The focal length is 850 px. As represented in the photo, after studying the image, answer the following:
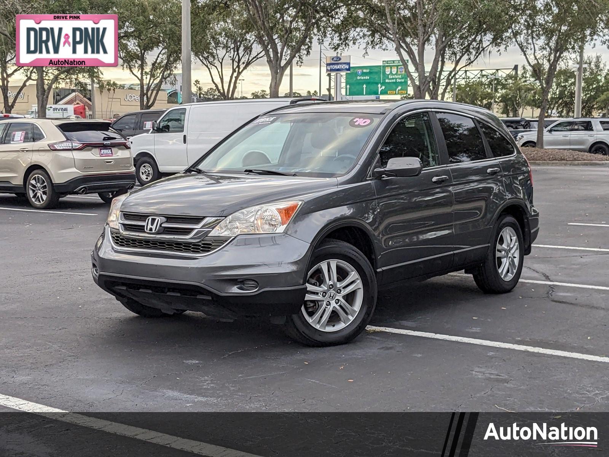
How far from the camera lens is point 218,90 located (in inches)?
2039

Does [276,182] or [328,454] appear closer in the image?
[328,454]

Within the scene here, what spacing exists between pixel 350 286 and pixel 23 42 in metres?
28.4

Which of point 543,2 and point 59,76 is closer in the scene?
point 543,2

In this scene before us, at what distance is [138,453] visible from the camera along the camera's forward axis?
4.07m

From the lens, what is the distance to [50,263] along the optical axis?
9.70 metres

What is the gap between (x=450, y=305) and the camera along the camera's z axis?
297 inches

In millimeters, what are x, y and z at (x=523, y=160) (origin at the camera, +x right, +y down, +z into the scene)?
(2172, -675, 8406)

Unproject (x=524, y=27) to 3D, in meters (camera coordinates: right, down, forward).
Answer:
(9.29, -8.51, 35.78)

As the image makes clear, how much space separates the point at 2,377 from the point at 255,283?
5.55ft

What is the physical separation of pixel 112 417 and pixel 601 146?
3336 cm

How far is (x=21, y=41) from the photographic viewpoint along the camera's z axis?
31.2 metres

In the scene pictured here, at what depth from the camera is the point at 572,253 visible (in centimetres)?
1048

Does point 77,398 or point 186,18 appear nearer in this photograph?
point 77,398

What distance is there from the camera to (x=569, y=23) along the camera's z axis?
1346 inches

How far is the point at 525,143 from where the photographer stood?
3797 cm

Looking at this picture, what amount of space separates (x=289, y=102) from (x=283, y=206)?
11.3m

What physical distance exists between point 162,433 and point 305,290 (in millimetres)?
1691

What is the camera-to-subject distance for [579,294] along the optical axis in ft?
26.2

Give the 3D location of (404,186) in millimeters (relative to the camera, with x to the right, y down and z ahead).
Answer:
(790, -337, 6719)

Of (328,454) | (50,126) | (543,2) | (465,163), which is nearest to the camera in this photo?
(328,454)

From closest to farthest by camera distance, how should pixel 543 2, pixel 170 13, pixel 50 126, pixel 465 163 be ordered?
pixel 465 163 → pixel 50 126 → pixel 543 2 → pixel 170 13

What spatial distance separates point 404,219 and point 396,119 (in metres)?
0.86
